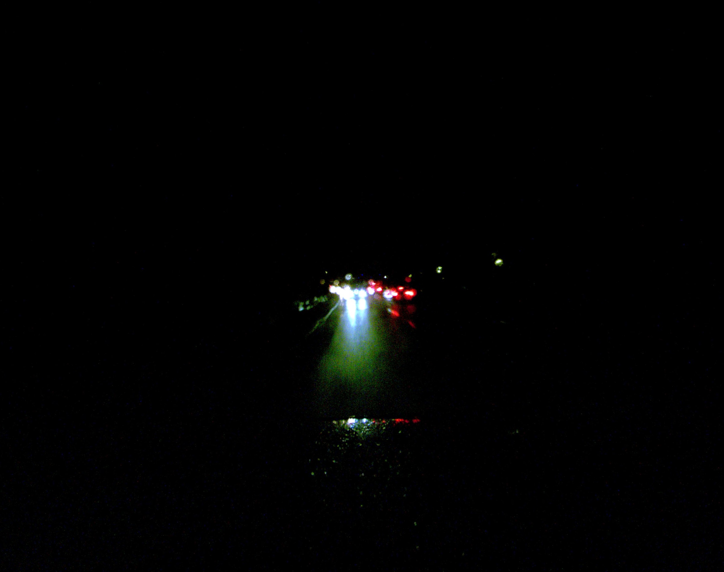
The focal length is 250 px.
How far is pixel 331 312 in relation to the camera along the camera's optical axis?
15745mm

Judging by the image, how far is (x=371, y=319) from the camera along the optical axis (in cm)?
1259

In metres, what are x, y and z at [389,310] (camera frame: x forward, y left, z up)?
(15.67, -1.61, -1.33)

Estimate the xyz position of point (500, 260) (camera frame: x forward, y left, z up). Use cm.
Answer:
(6290, -3401, 697)

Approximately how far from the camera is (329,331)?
9.69 meters

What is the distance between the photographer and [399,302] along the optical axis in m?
20.5

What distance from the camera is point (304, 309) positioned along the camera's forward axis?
1553cm

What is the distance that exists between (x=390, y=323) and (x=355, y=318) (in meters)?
2.93

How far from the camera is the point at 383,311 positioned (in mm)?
15441

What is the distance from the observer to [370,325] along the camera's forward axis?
10.2 metres

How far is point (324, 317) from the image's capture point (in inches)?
500

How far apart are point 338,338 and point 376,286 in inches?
1354

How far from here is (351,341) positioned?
7714 mm

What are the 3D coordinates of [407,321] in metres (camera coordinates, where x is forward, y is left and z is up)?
(10.98, -1.91, -1.39)

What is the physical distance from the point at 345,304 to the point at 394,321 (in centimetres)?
1310
